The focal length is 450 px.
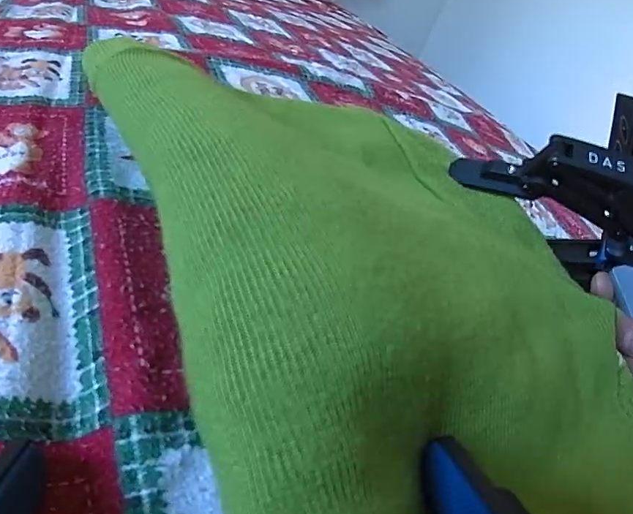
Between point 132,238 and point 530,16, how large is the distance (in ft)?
6.366

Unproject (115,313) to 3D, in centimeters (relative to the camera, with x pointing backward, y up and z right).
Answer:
(-12.5, -1.6, -6.1)

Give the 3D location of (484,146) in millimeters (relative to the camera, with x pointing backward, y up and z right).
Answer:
(-535, 143, 217)

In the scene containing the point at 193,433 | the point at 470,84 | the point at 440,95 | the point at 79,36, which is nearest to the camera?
the point at 193,433

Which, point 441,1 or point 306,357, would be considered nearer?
point 306,357

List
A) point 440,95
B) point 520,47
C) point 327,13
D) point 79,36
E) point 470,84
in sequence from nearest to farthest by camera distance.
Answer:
point 79,36, point 440,95, point 327,13, point 520,47, point 470,84

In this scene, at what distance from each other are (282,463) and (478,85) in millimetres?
1993

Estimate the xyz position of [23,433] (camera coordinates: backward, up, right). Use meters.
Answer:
(-0.088, -0.044, -0.073)

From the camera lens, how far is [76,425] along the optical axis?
0.319 ft

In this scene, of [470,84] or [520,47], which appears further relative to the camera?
[470,84]

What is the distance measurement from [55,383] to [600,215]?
0.910ft

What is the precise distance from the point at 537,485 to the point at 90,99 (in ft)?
0.918

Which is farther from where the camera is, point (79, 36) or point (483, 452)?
point (79, 36)

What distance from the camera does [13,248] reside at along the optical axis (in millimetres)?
126

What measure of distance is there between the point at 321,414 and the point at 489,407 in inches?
2.54

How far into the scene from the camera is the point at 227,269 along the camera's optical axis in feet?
0.354

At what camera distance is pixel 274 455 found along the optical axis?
0.283 feet

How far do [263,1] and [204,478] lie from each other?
0.871m

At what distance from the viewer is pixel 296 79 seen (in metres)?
0.393

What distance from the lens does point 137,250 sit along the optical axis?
0.149 metres

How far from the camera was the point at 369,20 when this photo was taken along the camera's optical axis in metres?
1.793

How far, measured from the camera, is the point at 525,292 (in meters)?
0.167

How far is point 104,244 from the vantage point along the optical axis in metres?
0.144
